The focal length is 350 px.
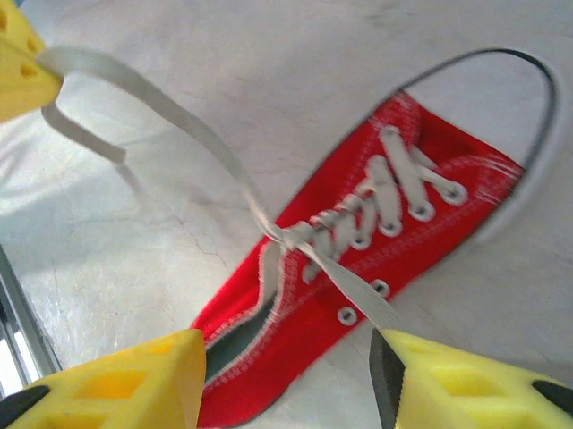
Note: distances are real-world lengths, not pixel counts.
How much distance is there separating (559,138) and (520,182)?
5.6 centimetres

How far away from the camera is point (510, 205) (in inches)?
6.05

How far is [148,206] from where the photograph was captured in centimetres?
27.9

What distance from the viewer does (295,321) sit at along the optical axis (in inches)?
6.02

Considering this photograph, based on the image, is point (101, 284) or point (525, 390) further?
point (101, 284)

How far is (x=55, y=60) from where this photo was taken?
0.134 meters

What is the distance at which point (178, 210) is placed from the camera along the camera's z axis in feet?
0.873

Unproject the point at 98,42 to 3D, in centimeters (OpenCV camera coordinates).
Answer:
(-19.2, -18.1, 36.3)

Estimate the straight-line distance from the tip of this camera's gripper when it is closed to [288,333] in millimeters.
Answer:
63

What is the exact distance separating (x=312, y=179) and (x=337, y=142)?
44mm

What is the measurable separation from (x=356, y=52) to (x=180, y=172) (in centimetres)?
15.6

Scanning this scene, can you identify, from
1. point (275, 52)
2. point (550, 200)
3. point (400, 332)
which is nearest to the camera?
point (400, 332)

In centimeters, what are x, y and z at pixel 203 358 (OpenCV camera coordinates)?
(-2.1, 3.9, 9.4)

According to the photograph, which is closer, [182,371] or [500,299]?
[182,371]

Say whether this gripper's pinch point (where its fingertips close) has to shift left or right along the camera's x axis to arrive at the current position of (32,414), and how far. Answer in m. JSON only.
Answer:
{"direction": "left", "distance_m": 0.042}

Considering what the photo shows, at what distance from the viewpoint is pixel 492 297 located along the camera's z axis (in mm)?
174

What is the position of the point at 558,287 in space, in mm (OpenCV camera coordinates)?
(131, 34, 165)

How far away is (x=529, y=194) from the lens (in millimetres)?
179

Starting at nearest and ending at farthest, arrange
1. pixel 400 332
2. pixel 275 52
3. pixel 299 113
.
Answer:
pixel 400 332 → pixel 299 113 → pixel 275 52

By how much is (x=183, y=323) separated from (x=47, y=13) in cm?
42.2

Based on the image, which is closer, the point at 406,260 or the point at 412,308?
the point at 406,260

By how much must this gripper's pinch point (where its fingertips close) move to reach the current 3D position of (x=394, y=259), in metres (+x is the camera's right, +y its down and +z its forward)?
(0.049, -0.015, 0.066)

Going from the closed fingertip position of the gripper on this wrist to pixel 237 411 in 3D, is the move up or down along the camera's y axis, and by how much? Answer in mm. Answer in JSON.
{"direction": "down", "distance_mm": 57}

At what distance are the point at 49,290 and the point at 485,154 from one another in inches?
13.26

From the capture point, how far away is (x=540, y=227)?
174 mm

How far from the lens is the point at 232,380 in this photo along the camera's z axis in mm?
154

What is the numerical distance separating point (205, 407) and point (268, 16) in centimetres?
27.5
